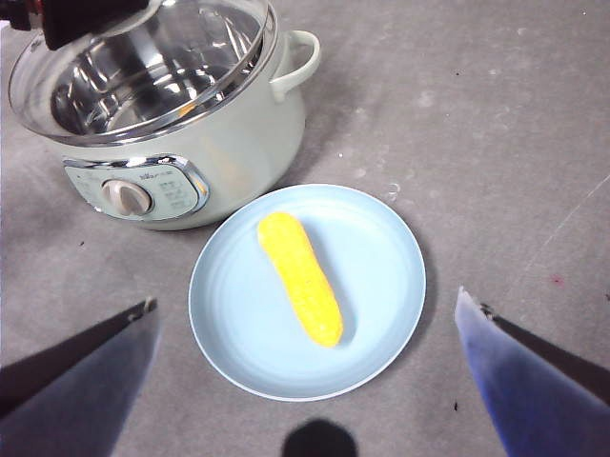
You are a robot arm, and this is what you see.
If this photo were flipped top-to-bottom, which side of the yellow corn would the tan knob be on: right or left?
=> Left
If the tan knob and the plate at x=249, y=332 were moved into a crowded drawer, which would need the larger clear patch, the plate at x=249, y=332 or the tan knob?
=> The plate
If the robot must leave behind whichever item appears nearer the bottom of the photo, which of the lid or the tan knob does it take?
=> The lid
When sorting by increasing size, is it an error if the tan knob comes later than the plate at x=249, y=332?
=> Yes
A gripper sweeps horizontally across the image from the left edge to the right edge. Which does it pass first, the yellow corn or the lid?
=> The lid
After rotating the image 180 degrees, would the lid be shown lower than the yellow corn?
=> Yes
